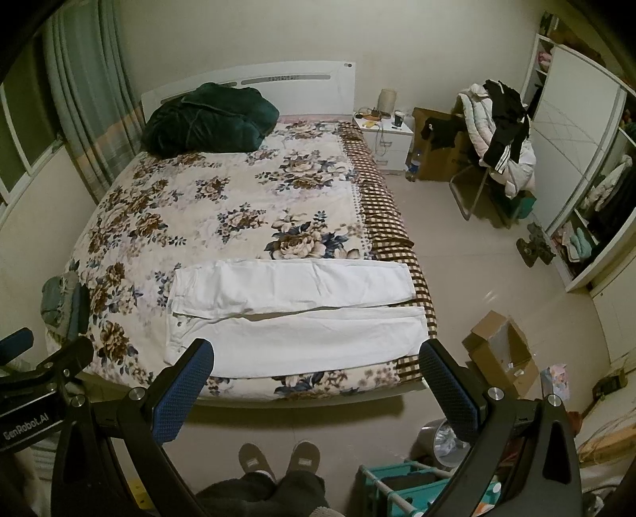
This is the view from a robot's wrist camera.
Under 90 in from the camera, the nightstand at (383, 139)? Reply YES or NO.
YES
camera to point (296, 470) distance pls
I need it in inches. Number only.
33.2
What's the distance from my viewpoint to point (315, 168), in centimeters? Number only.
124.9
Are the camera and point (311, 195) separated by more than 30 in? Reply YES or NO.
YES
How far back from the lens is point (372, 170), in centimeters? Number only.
127.5
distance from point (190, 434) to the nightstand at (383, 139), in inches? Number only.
99.0
